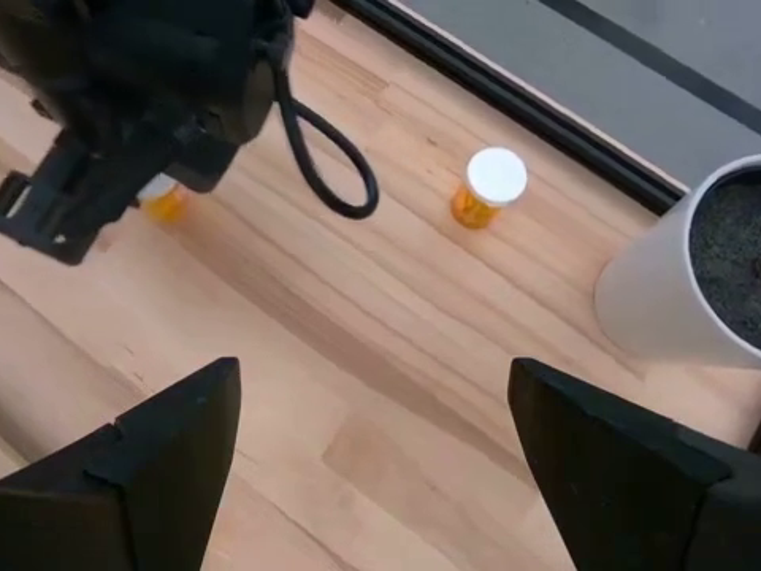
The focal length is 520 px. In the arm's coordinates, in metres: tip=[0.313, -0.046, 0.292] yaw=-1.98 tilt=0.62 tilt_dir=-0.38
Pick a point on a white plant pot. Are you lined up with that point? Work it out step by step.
White plant pot: at (736, 262)
Going straight down, the gripper lands at: (355, 411)
Offset right in the image ≈ 0.235 m
Offset up in the image ≈ 0.087 m
Image right, in the arm's axes = (cos(yaw), sin(yaw)) = (cos(-1.98), sin(-1.98)) = (-0.398, -0.917)
Image up, in the arm's axes = (-sin(yaw), cos(yaw)) = (0.917, -0.398)
Move = offset right × image right + offset up × image up = 0.235 × (-0.398, -0.917) + 0.087 × (0.917, -0.398) = (-0.014, -0.250) m
Target = tip + move = (0.313, -0.046) + (-0.014, -0.250) = (0.299, -0.296) m
Distance to move = √((-0.014)² + (-0.250)²) = 0.250 m
Lined up (within 0.02 m)? 0.250 ≥ 0.02, so no
